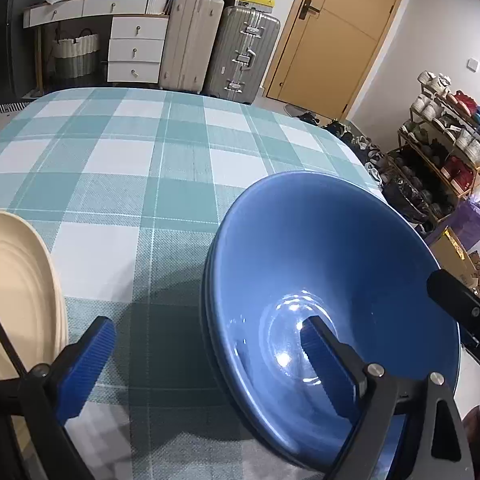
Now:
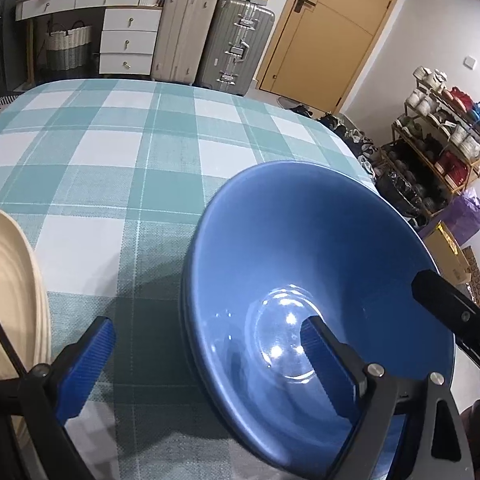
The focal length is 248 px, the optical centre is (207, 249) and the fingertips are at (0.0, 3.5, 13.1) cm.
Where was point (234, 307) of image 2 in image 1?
[249, 312]
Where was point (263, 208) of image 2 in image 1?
[277, 218]
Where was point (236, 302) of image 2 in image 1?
[252, 308]
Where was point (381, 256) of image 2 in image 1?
[389, 263]
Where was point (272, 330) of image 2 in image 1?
[284, 335]
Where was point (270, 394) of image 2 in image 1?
[287, 396]
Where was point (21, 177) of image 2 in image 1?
[35, 184]
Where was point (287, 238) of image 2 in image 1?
[299, 247]
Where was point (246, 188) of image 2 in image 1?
[261, 198]
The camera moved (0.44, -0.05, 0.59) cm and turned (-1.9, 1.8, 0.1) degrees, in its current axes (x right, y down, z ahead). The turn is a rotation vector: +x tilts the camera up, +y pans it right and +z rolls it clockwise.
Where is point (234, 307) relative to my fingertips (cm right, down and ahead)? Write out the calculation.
Match in image 1: (249, 312)
Lens distortion: small
Without the rotation = (249, 312) rotated by (1.9, -1.8, -0.1) degrees = (241, 303)
Parallax in x = 241 - 234 = 7 px, too small to triangulate
Estimated depth ≈ 13.6 cm
Right of the camera = (x - centre x) · depth / focal length = (234 - 207) · 13.6 / 248 = 1.5 cm
Down from the camera = (y - centre y) · depth / focal length = (307 - 249) · 13.6 / 248 = 3.2 cm
From the fingertips = (right, down, depth) - fingertips = (1.5, 3.2, 13.6) - (0.0, 3.5, 13.1) = (1.5, -0.3, 0.5) cm
Between the fingers? maybe
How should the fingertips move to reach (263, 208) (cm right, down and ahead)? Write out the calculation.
Match in image 1: (277, 218)
Lens distortion: small
Without the rotation = (277, 218) rotated by (1.9, -1.8, -0.1) degrees = (269, 210)
Parallax in x = 269 - 263 = 6 px, too small to triangulate
Estimated depth ≈ 13.5 cm
Right of the camera = (x - centre x) · depth / focal length = (263 - 207) · 13.5 / 248 = 3.0 cm
Down from the camera = (y - centre y) · depth / focal length = (208 - 249) · 13.5 / 248 = -2.2 cm
From the fingertips = (right, down, depth) - fingertips = (3.0, -2.2, 13.5) - (0.0, 3.5, 13.1) = (3.0, -5.7, 0.4) cm
Between the fingers? no
